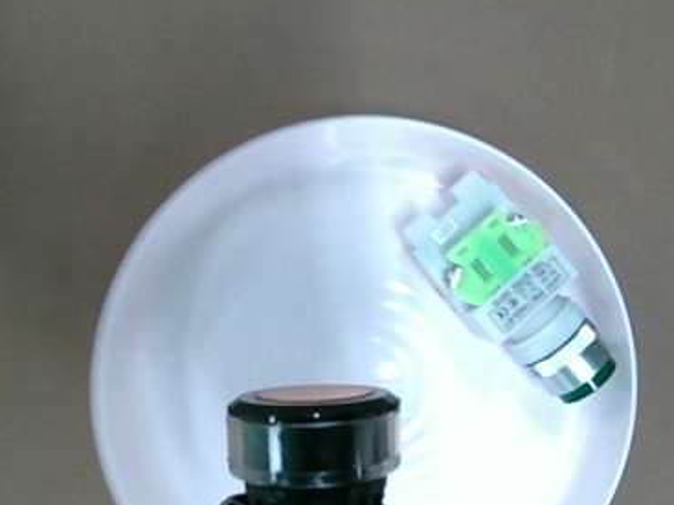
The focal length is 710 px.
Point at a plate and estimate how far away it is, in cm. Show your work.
Pixel: (274, 274)
Edge pixels: (95, 338), (636, 372)
Size in the image = √((636 − 95)² + (372 − 338)²) = 542 px
Actual size ≈ 18.5 cm
Depth = focal length × actual size ÷ size in the image = 710 × 18.5 ÷ 542 = 24.2 cm
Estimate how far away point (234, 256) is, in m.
0.248
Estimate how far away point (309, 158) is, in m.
0.244
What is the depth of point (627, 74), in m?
0.262
